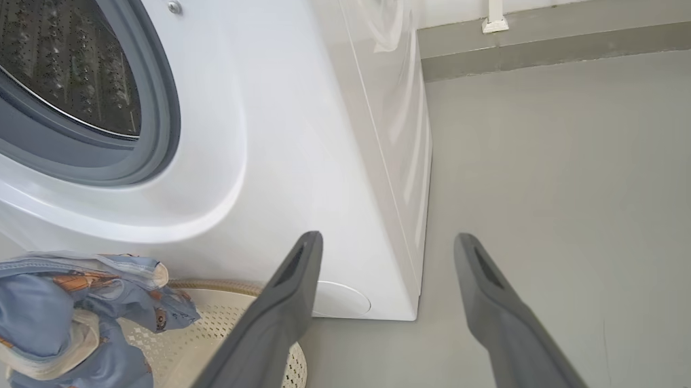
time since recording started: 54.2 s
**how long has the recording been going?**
54.2 seconds

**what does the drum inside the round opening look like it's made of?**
it looks like metal with lots of little holes in it.

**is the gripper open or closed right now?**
it's open

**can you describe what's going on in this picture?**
a gripper with two grey fingers is pointed down at a plain grey floor beside a white front-loading washing machine. in the lower left there's a pale basket with holes in it, with some blue fabric piled on top. a low ledge runs along the wall at the top right.

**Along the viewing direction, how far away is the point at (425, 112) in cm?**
It's about 61.1 cm away.

